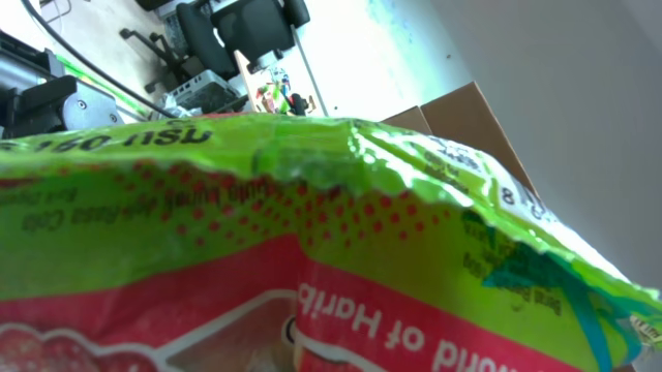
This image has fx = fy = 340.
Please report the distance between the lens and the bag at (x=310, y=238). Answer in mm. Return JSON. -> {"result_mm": 73}
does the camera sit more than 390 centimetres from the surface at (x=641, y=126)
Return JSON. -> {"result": false}
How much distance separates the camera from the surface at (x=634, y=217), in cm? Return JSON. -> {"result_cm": 195.6}
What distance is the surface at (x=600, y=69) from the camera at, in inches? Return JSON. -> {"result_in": 80.7}
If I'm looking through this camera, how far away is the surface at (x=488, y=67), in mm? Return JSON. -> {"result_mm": 2257}
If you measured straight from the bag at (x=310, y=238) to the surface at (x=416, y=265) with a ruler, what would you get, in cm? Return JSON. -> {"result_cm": 2.3}
